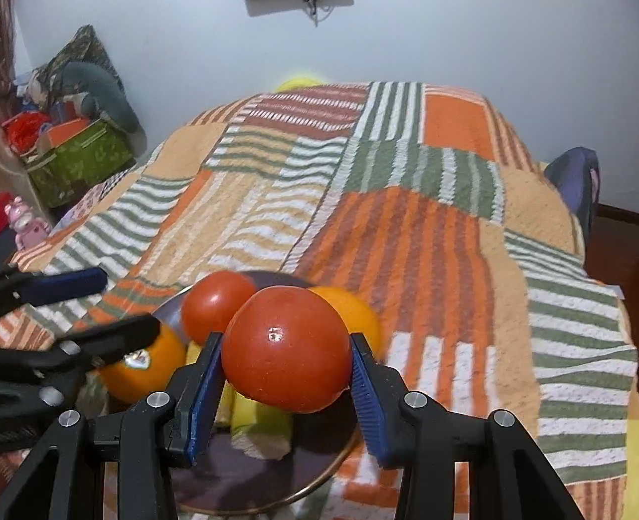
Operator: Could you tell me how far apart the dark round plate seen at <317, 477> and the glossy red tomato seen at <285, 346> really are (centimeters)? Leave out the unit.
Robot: 10.3
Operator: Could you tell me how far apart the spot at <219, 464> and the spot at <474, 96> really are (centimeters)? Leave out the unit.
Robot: 67.4
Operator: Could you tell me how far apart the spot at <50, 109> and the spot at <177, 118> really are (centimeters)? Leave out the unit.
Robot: 72.9
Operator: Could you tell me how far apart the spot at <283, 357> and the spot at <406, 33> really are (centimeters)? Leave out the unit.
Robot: 124.2
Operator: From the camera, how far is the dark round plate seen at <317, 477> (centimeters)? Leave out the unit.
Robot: 13.5
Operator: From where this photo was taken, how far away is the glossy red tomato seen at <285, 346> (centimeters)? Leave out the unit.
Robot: 8.7
